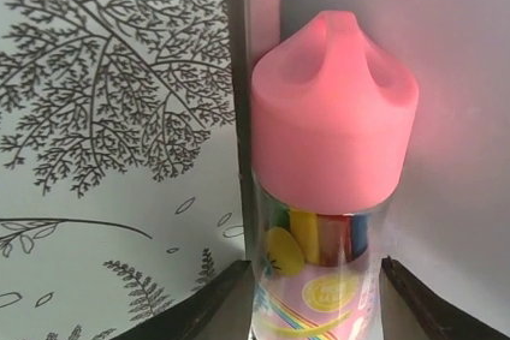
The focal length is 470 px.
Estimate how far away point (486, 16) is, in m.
0.098
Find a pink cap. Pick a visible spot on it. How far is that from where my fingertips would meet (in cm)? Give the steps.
Where the fingertips would meet: pixel (314, 269), depth ≈ 14.9 cm
Pink cap: pixel (333, 97), depth ≈ 10.4 cm
Ahead = object depth - fingertip depth = 10.4 - 14.9 = -4.5 cm
Right of the fingertips ≈ 0.5 cm
Down from the fingertips ≈ -4.3 cm
Straight-line distance = sqrt(ahead^2 + right^2 + down^2) = sqrt((-4.5)^2 + 0.5^2 + (-4.3)^2) = 6.2 cm
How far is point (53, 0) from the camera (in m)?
0.070
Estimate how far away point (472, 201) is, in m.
0.127
